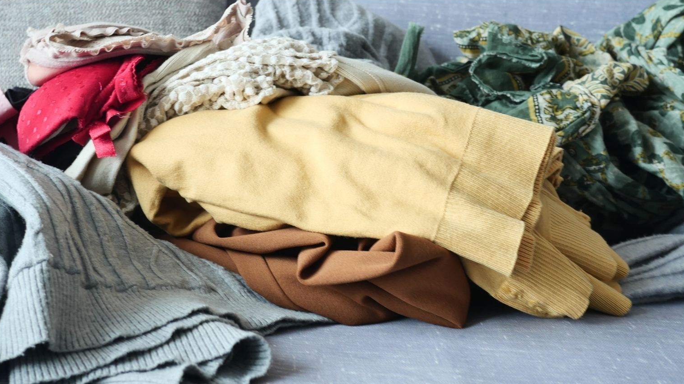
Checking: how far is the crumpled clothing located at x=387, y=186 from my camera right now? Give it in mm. ~1071 millimeters
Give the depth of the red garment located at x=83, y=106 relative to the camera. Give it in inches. ~46.0 inches
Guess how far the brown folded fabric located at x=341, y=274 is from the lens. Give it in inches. ~40.9 inches
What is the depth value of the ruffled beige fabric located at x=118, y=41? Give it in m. ~1.226 meters
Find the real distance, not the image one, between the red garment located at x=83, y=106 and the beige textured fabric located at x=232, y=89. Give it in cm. ~15.4 centimeters
